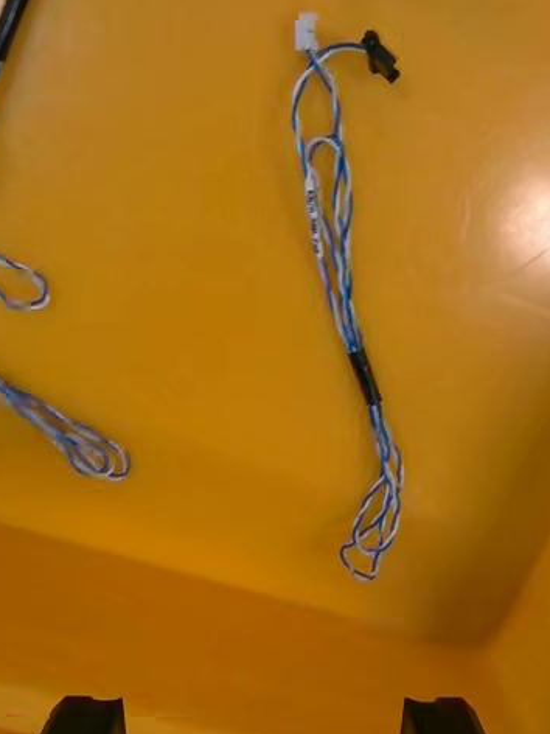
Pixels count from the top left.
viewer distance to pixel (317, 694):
192 millimetres
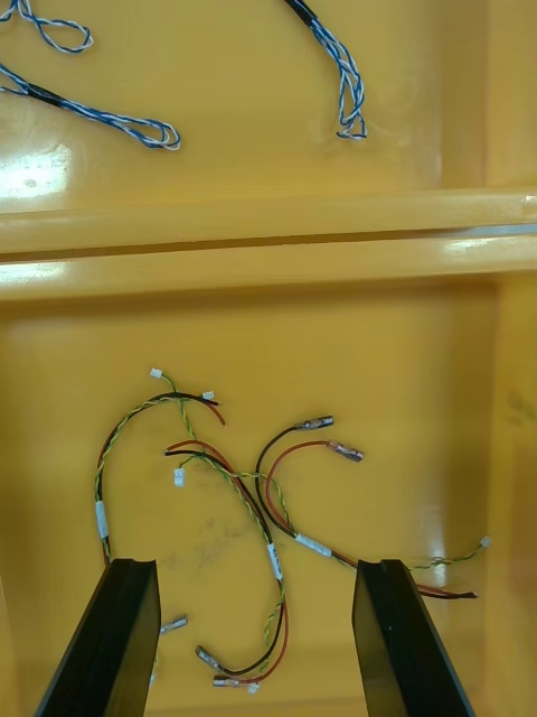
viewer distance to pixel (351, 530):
265 millimetres
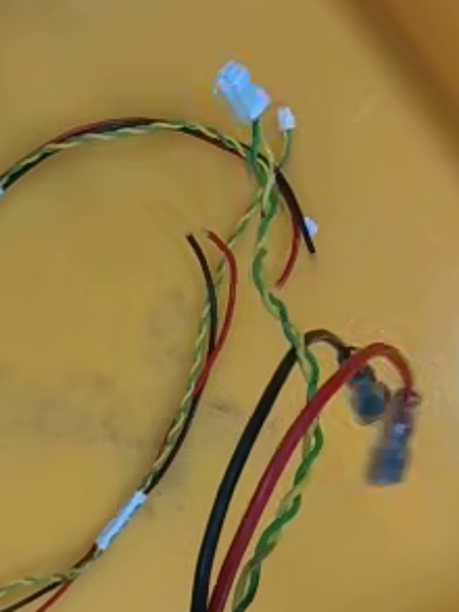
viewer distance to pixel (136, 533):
265 millimetres
